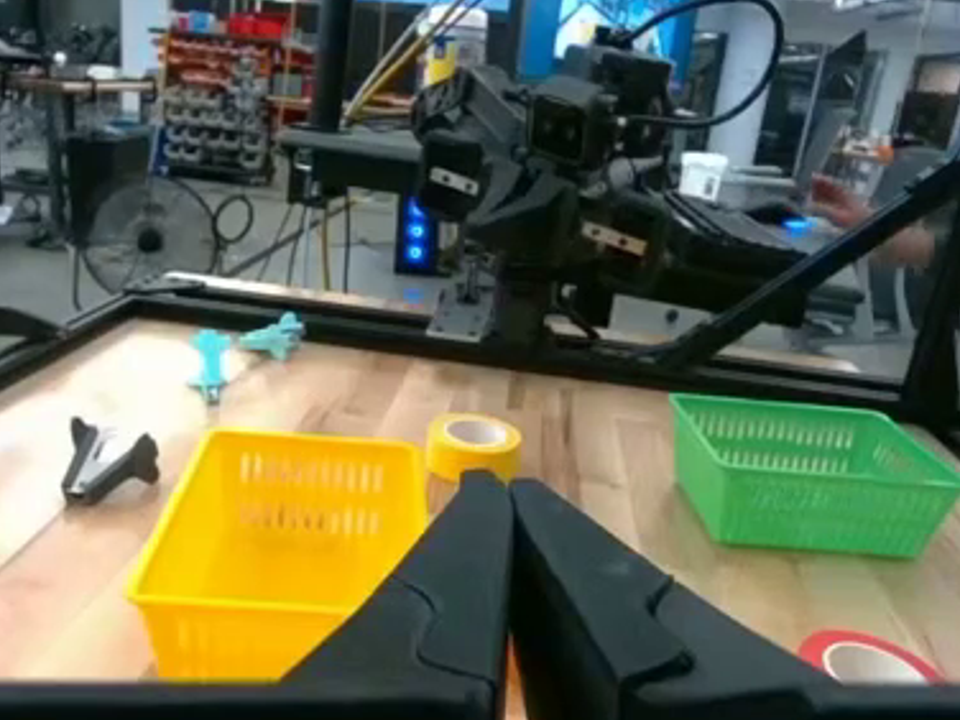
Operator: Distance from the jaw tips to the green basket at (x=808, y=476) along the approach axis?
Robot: 33.5 cm in the pointing direction.
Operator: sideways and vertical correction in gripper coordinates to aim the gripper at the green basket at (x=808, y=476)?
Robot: Move 20.9 cm to the right and 16.9 cm down.
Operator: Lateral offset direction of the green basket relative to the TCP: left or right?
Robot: Hmm, right.
